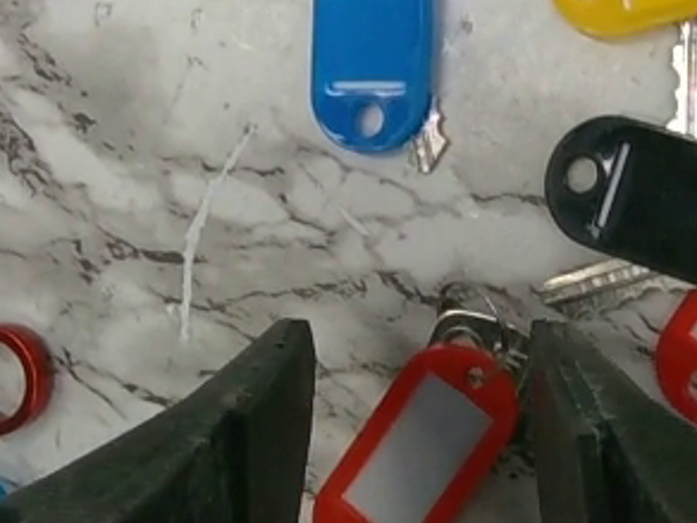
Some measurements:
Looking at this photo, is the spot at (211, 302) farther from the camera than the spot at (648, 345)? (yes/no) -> yes
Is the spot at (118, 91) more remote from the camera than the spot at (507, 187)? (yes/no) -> yes
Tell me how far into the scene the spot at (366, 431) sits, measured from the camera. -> 0.169 metres
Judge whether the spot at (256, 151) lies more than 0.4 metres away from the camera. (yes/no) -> no
